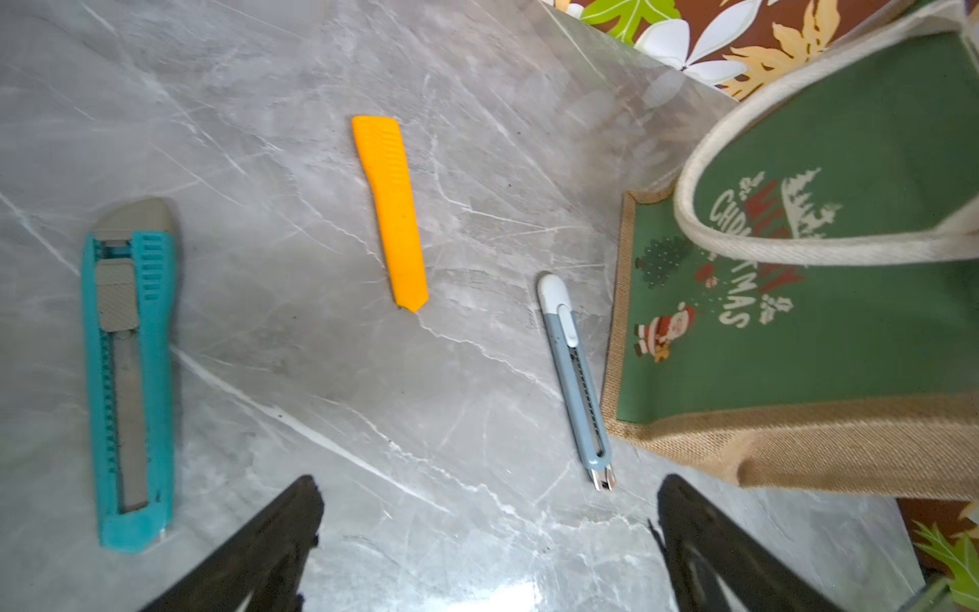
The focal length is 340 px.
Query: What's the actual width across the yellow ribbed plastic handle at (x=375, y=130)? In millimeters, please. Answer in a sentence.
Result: To fit around the yellow ribbed plastic handle at (x=375, y=130), the fingers should spread 26 millimeters.
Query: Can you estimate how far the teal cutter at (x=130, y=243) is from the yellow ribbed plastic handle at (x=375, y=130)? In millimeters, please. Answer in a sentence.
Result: A straight line from the yellow ribbed plastic handle at (x=375, y=130) to the teal cutter at (x=130, y=243) would be 156 millimeters long.
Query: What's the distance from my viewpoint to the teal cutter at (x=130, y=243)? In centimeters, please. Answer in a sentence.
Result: The teal cutter at (x=130, y=243) has a depth from the camera of 17.7 centimeters.
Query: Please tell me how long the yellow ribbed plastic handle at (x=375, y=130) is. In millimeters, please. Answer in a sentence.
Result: In real life, the yellow ribbed plastic handle at (x=375, y=130) is about 138 millimeters long.
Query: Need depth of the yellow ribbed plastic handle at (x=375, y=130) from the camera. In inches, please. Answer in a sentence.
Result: The range from the camera to the yellow ribbed plastic handle at (x=375, y=130) is 9.9 inches.
